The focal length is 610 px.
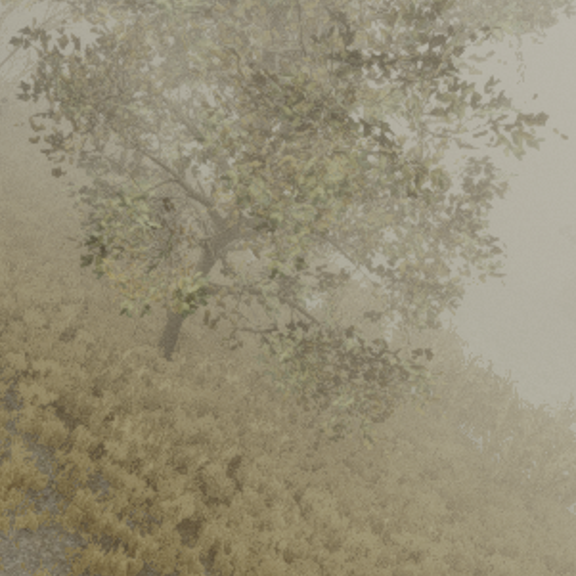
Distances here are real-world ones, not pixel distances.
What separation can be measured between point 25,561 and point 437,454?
944 cm

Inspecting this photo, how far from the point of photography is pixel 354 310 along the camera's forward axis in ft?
59.3

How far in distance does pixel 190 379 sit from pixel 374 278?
58.7 ft

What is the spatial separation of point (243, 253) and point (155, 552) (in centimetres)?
1534

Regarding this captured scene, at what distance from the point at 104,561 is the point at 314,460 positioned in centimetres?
534

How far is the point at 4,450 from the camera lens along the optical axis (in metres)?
9.13

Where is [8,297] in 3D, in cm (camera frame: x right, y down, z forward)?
(-617, 18, 1328)

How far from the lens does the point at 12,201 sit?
17562 millimetres

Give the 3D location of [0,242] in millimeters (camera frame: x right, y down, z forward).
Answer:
(-7475, -1220, 15572)

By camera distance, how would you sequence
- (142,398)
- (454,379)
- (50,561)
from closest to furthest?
(50,561) < (142,398) < (454,379)

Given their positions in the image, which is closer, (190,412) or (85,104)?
(85,104)

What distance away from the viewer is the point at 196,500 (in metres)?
10.1

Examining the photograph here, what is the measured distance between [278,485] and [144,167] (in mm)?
9818

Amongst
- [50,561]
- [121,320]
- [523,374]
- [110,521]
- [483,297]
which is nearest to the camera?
[50,561]

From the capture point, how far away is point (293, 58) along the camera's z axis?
10.2m

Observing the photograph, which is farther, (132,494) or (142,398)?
(142,398)

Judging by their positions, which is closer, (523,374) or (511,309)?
(523,374)

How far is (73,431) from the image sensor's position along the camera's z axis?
10.2 meters

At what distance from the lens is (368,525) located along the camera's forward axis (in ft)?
36.5

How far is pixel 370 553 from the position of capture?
10.1m
